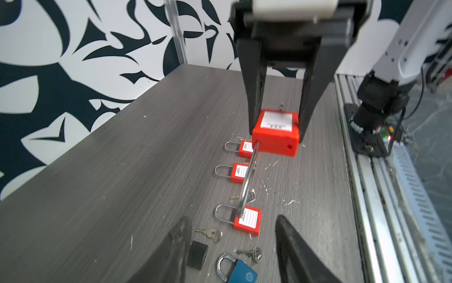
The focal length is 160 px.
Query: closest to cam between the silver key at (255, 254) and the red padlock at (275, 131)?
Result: The red padlock.
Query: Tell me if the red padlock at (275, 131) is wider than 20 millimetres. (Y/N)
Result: Y.
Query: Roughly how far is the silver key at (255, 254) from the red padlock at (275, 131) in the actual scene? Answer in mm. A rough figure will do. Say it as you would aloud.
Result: Two hundred twenty-eight millimetres.
